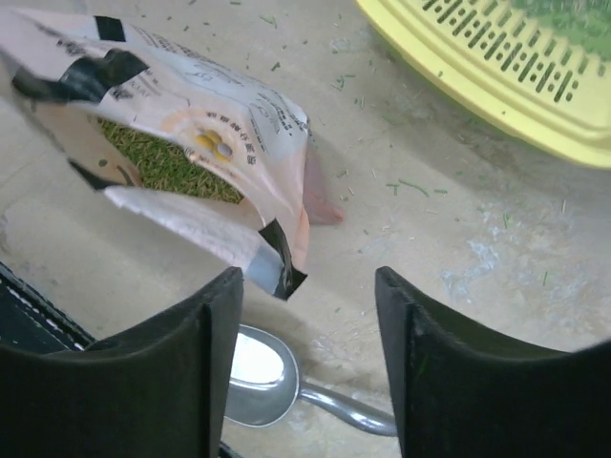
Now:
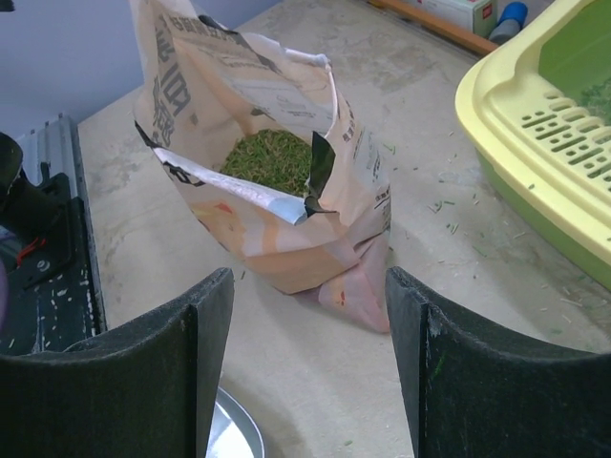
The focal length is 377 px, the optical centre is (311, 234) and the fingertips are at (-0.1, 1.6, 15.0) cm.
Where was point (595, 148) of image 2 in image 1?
[485, 22]
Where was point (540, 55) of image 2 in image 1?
out of view
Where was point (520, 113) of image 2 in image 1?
out of view
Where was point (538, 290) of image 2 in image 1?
[441, 142]
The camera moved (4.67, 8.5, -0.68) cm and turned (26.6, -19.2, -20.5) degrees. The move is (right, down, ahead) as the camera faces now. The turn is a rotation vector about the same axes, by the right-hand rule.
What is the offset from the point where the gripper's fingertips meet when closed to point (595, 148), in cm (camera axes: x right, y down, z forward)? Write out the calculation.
In image 1: (485, 22)
Lens distortion: small
Without the rotation = (485, 22) rotated by (-26.6, 19.2, 20.5) degrees = (686, 293)
Disparity in y = 293 - 148 = 145 px
Pixels from centre = 293 - 234 = 59 px
Depth = (focal length · move down - pixels from centre · move ahead) / disparity = (377 · 8.5 - 59 · (-0.68)) / 145 = (3204.5 - (-40.12)) / 145 = 3244.62 / 145 = 22.4 cm
Right of the camera ≈ 17.2 cm
Down from the camera ≈ -5.2 cm
Offset = (right, down, depth) - fingertips = (17.2, -5.2, 22.4) - (-0.1, 1.6, 15.0) = (17.3, -6.8, 7.4) cm
Between the fingers? no
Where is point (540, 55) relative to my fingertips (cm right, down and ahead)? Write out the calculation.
In image 1: out of view, so can't triangulate
Depth ≈ 27.7 cm
Right of the camera ≈ 17.1 cm
Down from the camera ≈ -13.3 cm
Offset = (right, down, depth) - fingertips = (17.1, -13.3, 27.7) - (-0.1, 1.6, 15.0) = (17.2, -14.9, 12.7) cm
Between the fingers? no
